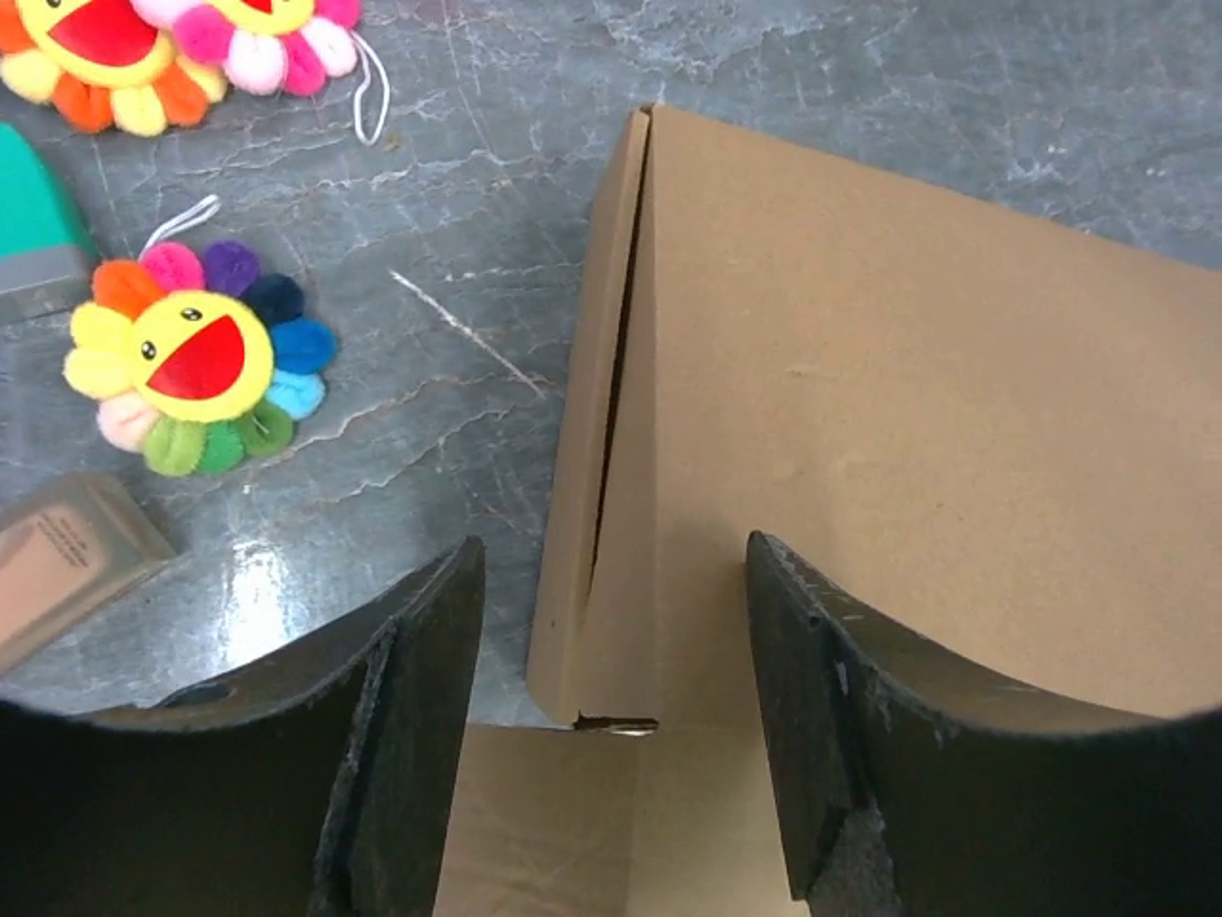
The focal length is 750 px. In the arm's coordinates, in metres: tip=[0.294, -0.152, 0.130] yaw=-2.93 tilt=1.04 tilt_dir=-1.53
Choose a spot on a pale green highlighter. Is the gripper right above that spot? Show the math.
Pale green highlighter: pixel (48, 256)
Spot straight below the gripper: (578, 555)
Gap right in the image ~ -0.141 m
Gap up in the image ~ 0.085 m
Image right, in the arm's axes = (cos(yaw), sin(yaw)) = (cos(-2.93), sin(-2.93)) = (-0.978, -0.210)
Image up, in the arm's axes = (-sin(yaw), cos(yaw)) = (0.210, -0.978)
Move = gap right * image right + gap up * image up = -0.141 * (-0.978, -0.210) + 0.085 * (0.210, -0.978) = (0.156, -0.054) m
New position = tip + move = (0.294, -0.152) + (0.156, -0.054) = (0.450, -0.206) m
Distance to move = sqrt(0.156**2 + (-0.054)**2) = 0.165 m
Lined up (within 0.02 m)? 0.165 >= 0.02, so no
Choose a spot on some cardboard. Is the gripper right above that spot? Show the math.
Cardboard: pixel (936, 386)
Spot straight below the gripper: (578, 555)
Gap right in the image ~ 0.088 m
Gap up in the image ~ 0.042 m
Image right, in the arm's axes = (cos(yaw), sin(yaw)) = (cos(-2.93), sin(-2.93)) = (-0.978, -0.210)
Image up, in the arm's axes = (-sin(yaw), cos(yaw)) = (0.210, -0.978)
Move = gap right * image right + gap up * image up = 0.088 * (-0.978, -0.210) + 0.042 * (0.210, -0.978) = (-0.077, -0.060) m
New position = tip + move = (0.294, -0.152) + (-0.077, -0.060) = (0.217, -0.212) m
Distance to move = sqrt((-0.077)**2 + (-0.060)**2) = 0.098 m
Lined up (within 0.02 m)? 0.098 >= 0.02, so no
